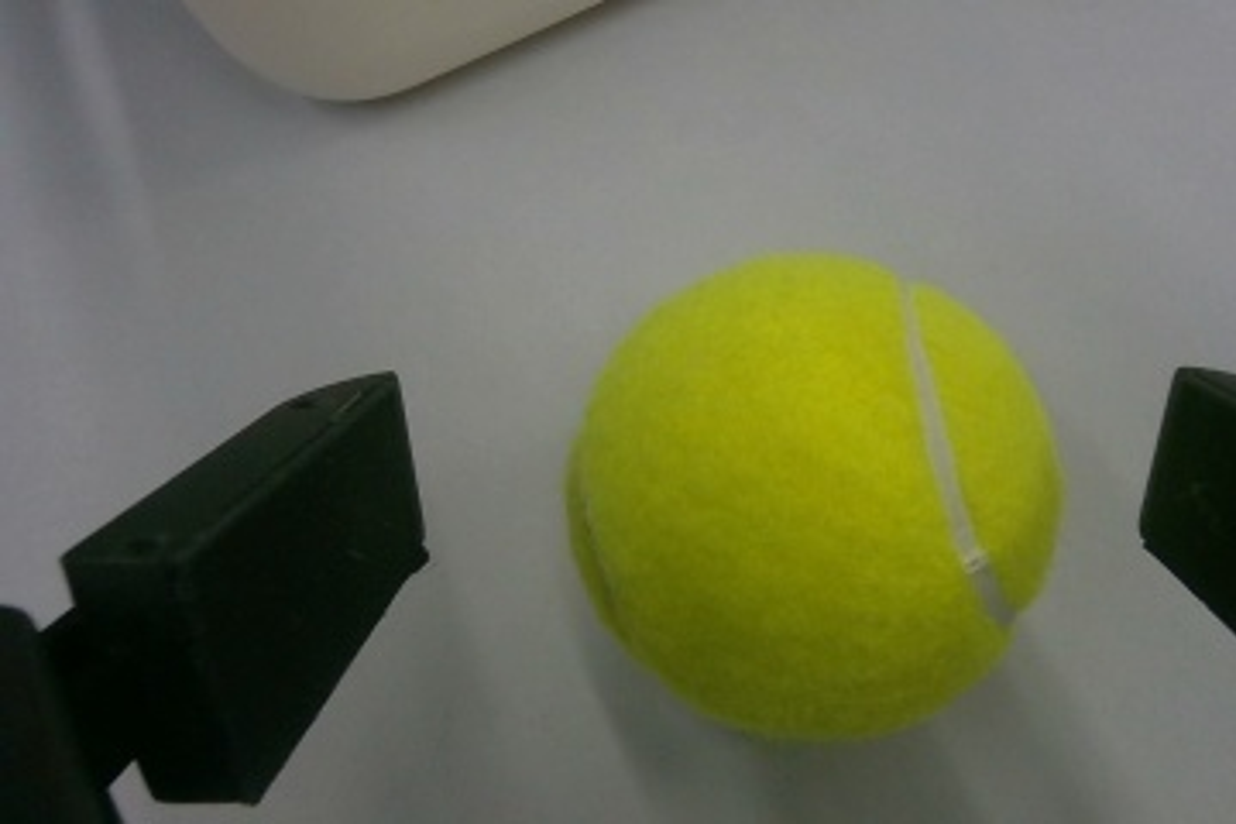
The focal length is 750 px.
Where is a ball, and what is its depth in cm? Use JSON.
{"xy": [815, 499], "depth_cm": 7.8}
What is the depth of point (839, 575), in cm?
7.8
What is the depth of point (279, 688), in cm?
6.6
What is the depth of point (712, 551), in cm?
7.9
